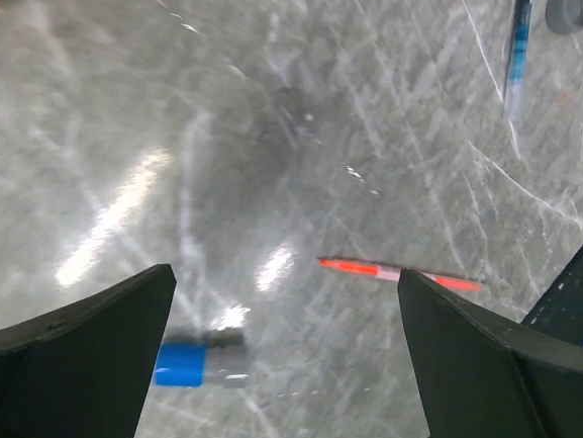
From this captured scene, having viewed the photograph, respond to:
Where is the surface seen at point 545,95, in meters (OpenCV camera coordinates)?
(0.199, -0.097, 0.305)

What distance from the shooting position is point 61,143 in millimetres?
246

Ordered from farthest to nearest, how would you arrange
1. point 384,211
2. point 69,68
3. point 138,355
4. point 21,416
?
point 384,211, point 69,68, point 138,355, point 21,416

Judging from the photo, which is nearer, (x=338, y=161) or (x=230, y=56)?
(x=230, y=56)

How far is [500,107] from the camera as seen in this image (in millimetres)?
299

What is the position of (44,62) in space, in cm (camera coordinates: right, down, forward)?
(-14.6, -9.3, 23.8)

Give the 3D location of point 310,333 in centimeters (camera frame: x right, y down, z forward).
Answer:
(1.5, 8.7, 29.8)

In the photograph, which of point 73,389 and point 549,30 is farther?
point 549,30

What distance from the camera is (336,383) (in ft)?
1.016

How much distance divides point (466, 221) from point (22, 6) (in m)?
0.327

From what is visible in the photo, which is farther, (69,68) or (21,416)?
(69,68)

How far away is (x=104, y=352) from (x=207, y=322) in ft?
0.613

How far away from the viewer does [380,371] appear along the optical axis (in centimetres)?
31.6

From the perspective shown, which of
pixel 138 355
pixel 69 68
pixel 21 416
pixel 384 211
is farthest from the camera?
pixel 384 211

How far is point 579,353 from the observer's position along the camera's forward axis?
2.76 inches

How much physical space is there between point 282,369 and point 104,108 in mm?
219

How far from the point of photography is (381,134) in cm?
28.5

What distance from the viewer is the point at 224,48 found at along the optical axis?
0.256 m

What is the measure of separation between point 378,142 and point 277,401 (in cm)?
21.0

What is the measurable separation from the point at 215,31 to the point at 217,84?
0.032m

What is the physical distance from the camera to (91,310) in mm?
98

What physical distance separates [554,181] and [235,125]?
0.261 meters

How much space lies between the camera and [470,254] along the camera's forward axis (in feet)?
1.033
